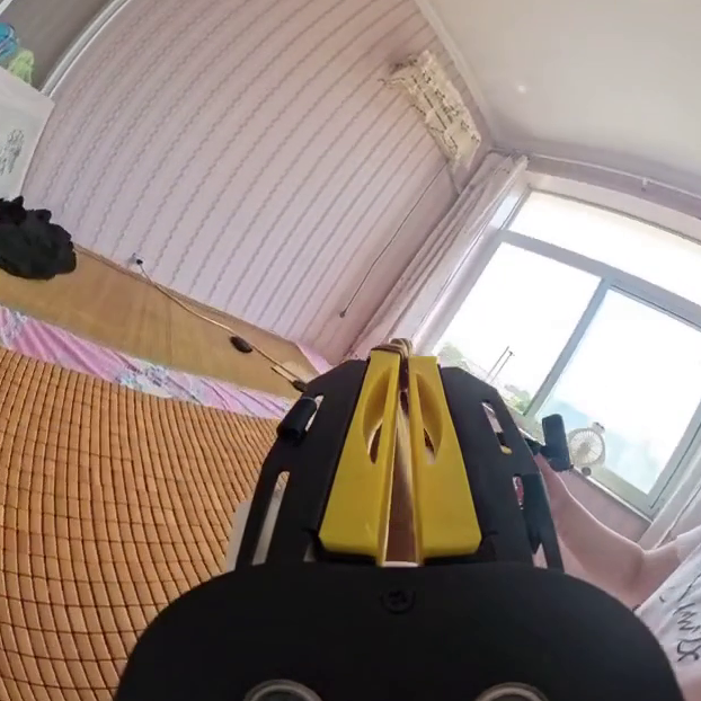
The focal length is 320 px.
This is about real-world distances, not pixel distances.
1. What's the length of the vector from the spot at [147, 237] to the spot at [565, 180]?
Best guess: 10.9 ft.
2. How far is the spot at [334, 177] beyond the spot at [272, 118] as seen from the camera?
I'd say 1.4 ft.
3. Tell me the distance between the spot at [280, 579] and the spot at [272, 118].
Approximately 7.6 ft.
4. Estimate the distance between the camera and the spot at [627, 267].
About 5.9 ft from the camera.
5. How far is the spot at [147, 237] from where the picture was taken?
Approximately 5.7 ft.
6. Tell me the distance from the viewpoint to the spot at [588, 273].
Maybe 6.6 ft.
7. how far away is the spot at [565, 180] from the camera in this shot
The camera is 7.2 ft from the spot at [565, 180].
